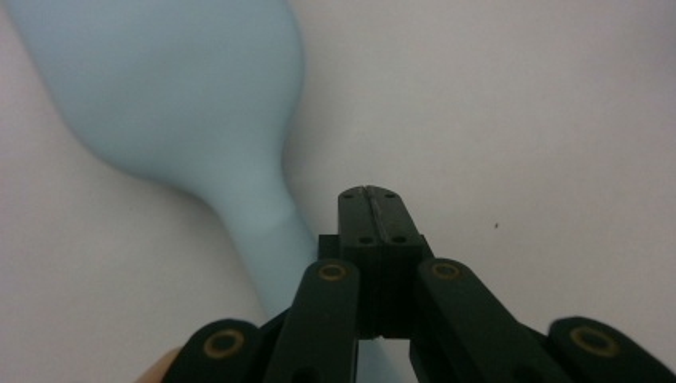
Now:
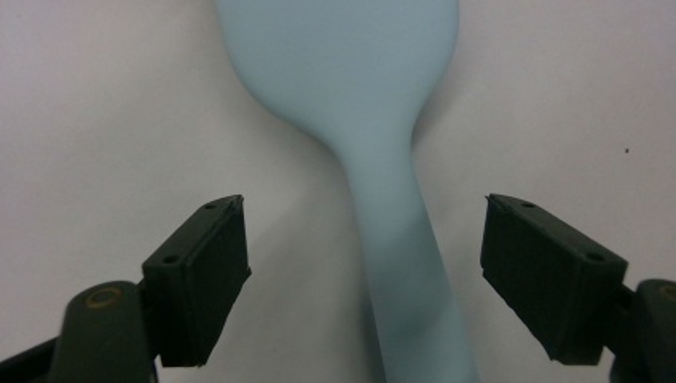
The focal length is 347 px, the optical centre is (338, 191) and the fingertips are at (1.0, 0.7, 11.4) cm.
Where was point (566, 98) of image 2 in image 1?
[442, 168]
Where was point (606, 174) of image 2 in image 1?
[477, 248]
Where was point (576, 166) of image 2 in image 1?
[448, 238]
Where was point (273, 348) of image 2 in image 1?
out of view
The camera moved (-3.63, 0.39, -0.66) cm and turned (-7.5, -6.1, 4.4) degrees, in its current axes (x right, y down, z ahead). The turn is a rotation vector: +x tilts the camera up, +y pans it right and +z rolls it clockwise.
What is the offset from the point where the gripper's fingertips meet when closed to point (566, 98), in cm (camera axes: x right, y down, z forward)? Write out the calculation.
In image 1: (442, 168)
Lens distortion: small
Corrected for the turn = (442, 168) rotated by (7.5, 6.1, -4.4) degrees = (482, 110)
Shift in x = 482 − 566 = -84 px
Pixels from centre = 482 − 338 = 144 px
Depth = (focal length × move right − pixels from centre × move ahead) ÷ shift = (347 × (-3.63) − 144 × (-0.66)) ÷ (-84) = (-1259.61 − (-95.04)) ÷ (-84) = -1164.57 ÷ (-84) = 13.9 cm
Right of the camera ≈ 9.3 cm
Down from the camera ≈ -3.8 cm
Offset = (right, down, depth) − fingertips = (9.3, -3.8, 13.9) − (1.0, 0.7, 11.4) = (8.3, -4.5, 2.5) cm
Would the fingertips close on that exact spot? no
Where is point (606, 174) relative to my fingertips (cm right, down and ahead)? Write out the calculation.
In image 1: (477, 248)
Lens distortion: small
Corrected for the turn = (477, 248) rotated by (7.5, 6.1, -4.4) degrees = (523, 191)
Shift in x = 523 − 606 = -83 px
Pixels from centre = 523 − 338 = 185 px
Depth = (focal length × move right − pixels from centre × move ahead) ÷ shift = (347 × (-3.63) − 185 × (-0.66)) ÷ (-83) = (-1259.61 − (-122.1)) ÷ (-83) = -1137.51 ÷ (-83) = 13.7 cm
Right of the camera = (x − centre x) × depth ÷ focal length = (606 − 338) × 13.7 ÷ 347 = 10.6 cm
Down from the camera = (y − centre y) × depth ÷ focal length = (174 − 191) × 13.7 ÷ 347 = -0.7 cm
Offset = (right, down, depth) − fingertips = (10.6, -0.7, 13.7) − (1.0, 0.7, 11.4) = (9.6, -1.4, 2.3) cm
Would the fingertips close on that exact spot? no
